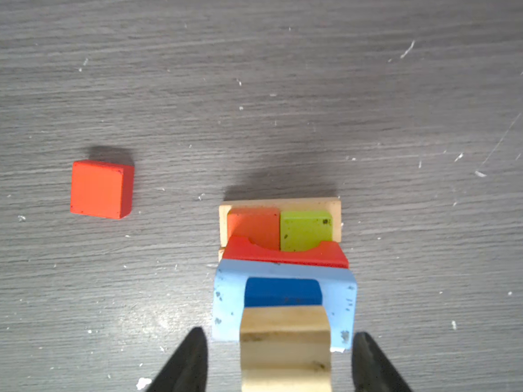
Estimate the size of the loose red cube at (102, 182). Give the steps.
Actual size ≈ 3.1 cm
Edges: (98, 217), (105, 162)
Size in pixels = √((105 - 98)² + (217 - 162)²) = 55 px
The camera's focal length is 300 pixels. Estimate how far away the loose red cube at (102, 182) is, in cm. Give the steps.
Distance from the camera = focal length × actual size / size in pixels = 300 × 3.1 / 55 = 16.9 cm
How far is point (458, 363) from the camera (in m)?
0.208
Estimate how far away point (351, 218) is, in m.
0.198
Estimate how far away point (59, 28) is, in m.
0.186
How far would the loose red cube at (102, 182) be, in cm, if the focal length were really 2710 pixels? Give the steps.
Distance from the camera = focal length × actual size / size in pixels = 2710 × 3.1 / 55 = 152.7 cm
